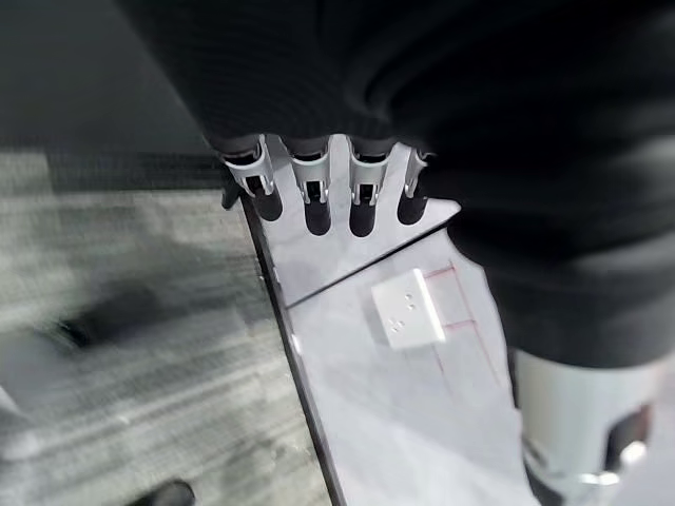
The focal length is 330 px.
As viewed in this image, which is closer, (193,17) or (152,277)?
(193,17)

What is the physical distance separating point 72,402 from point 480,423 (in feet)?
1.960

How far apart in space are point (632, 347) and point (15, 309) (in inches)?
28.63

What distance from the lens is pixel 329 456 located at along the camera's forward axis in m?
0.694

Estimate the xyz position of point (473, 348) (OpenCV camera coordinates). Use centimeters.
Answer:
(14.2, 8.5, 36.7)

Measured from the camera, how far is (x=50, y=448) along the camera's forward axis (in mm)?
487

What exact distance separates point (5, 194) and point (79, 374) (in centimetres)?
32.5

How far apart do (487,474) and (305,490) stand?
0.420 metres

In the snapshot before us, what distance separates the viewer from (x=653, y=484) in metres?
0.260

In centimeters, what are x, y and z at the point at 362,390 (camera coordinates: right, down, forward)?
(2.9, 19.9, 55.3)

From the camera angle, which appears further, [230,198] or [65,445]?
[230,198]

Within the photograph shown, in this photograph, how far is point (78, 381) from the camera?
1.728 ft

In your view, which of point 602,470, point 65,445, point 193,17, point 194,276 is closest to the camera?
point 193,17

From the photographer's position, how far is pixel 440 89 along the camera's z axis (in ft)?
0.187

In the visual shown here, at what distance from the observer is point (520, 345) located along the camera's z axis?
0.083 metres

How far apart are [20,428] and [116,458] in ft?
0.454

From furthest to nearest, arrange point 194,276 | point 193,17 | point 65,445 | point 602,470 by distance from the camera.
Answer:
point 194,276 → point 65,445 → point 602,470 → point 193,17

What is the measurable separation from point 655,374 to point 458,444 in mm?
399

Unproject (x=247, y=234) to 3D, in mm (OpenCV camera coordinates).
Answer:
(-221, -85, 747)

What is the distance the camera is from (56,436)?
0.494m

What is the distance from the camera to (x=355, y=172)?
0.159m

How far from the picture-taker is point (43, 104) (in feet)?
1.082

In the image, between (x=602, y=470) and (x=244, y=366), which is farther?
(x=244, y=366)
